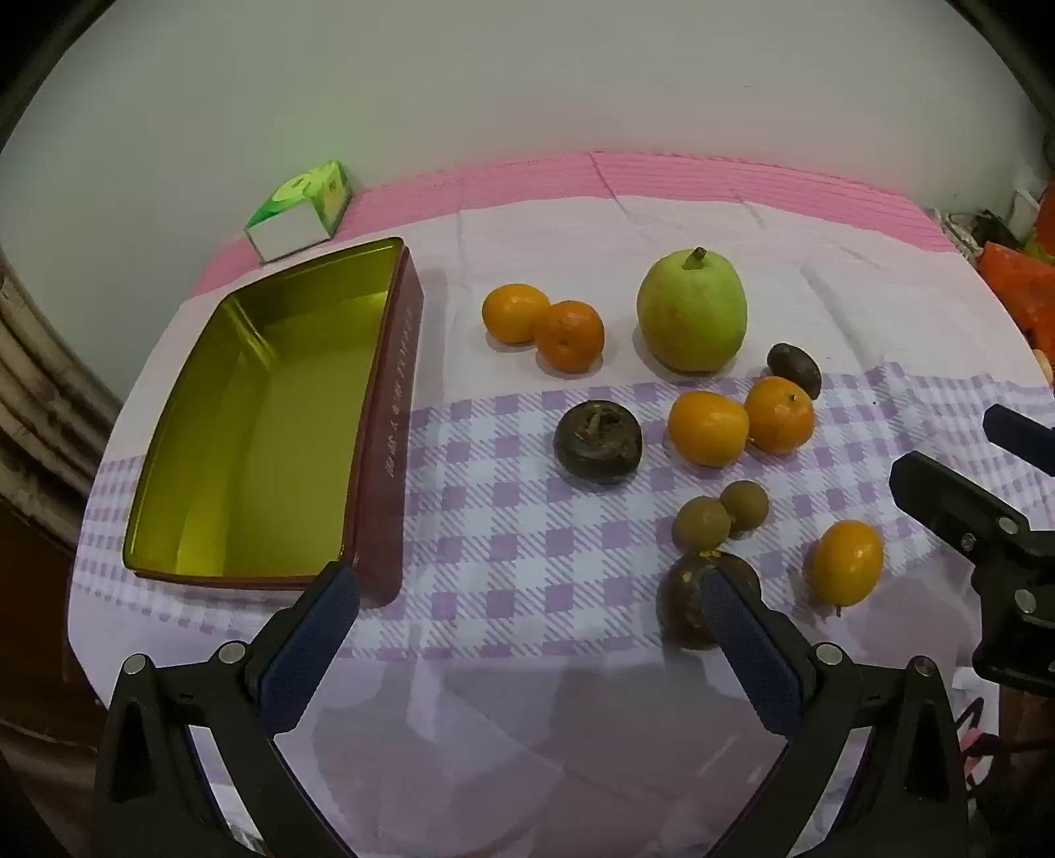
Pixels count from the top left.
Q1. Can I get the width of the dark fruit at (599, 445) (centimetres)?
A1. About 4.0 centimetres.

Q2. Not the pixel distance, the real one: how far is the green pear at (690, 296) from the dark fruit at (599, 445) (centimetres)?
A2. About 8.7 centimetres.

